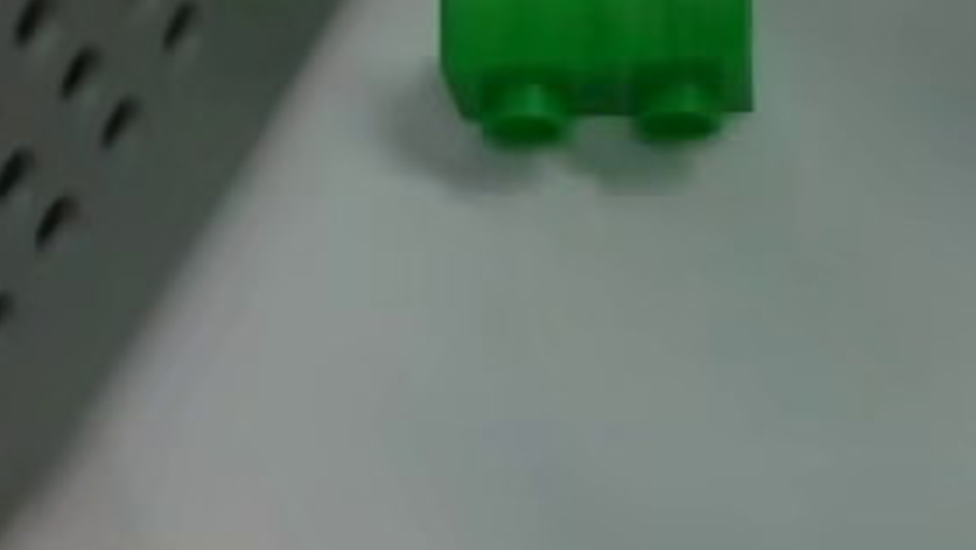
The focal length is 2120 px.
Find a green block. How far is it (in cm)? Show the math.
Location: (547, 50)
Edges: (442, 62), (750, 54)
Apparent span = √((750 − 442)² + (62 − 54)²) = 308 px
Actual span ≈ 3.1 cm
Distance = focal length × actual span / apparent span = 2120 × 3.1 / 308 = 21.3 cm
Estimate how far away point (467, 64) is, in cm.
21.1
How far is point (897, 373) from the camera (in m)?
0.215
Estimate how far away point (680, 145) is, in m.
0.224
